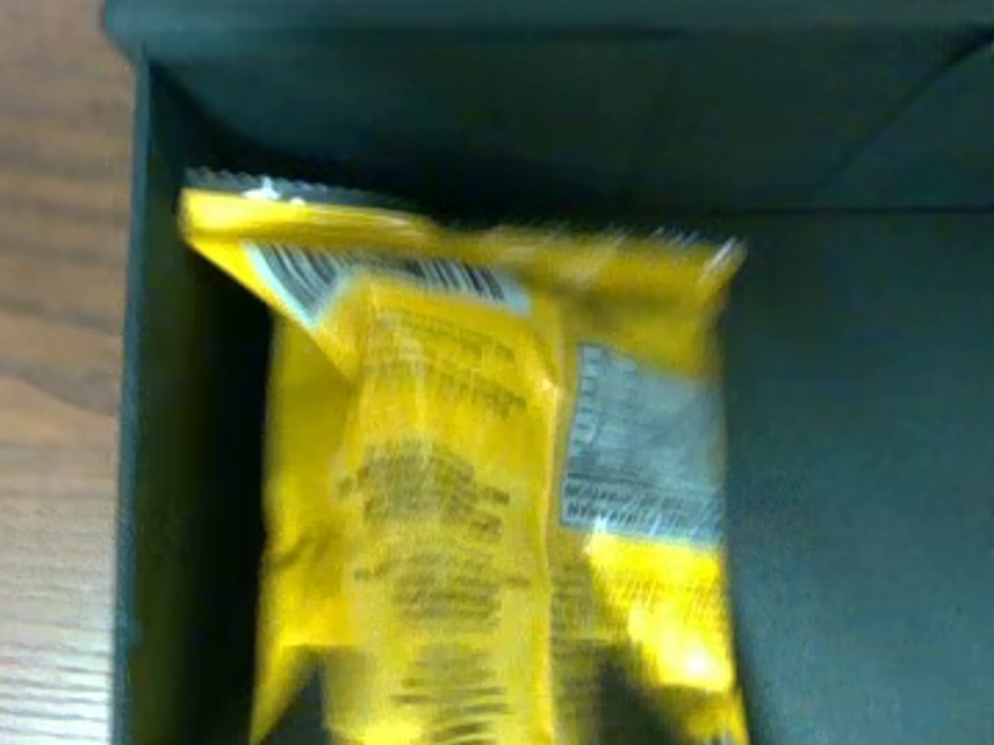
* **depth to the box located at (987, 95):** 5.5 inches
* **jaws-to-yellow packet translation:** left by 0.1 inches, then up by 0.9 inches, then forward by 2.2 inches
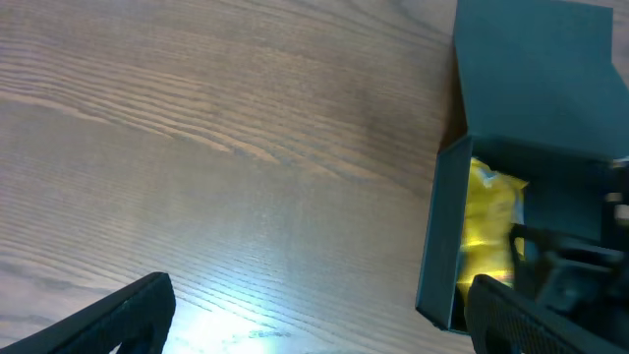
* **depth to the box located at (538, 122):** 12.6 inches
